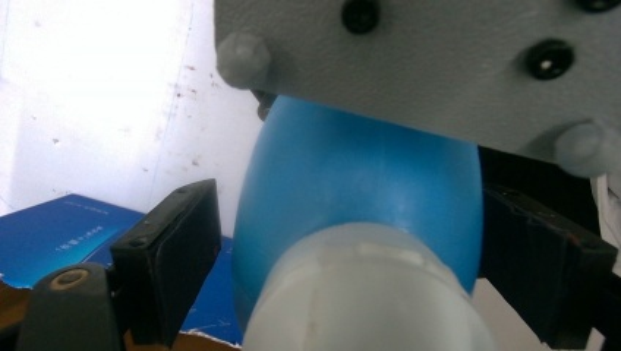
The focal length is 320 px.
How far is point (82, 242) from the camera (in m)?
0.283
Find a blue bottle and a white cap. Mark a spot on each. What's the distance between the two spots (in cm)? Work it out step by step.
Blue bottle: at (346, 168), depth ≈ 7.1 cm
White cap: at (363, 294), depth ≈ 4.9 cm
Offset in the image plane ≈ 2.0 cm
Depth offset = 7.1 - 4.9 = 2.2 cm
Distance = √(offset in the image plane² + depth offset²) = √(2.0² + 2.2²) = 3.0 cm
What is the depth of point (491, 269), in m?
0.091
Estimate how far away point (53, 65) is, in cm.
33.7
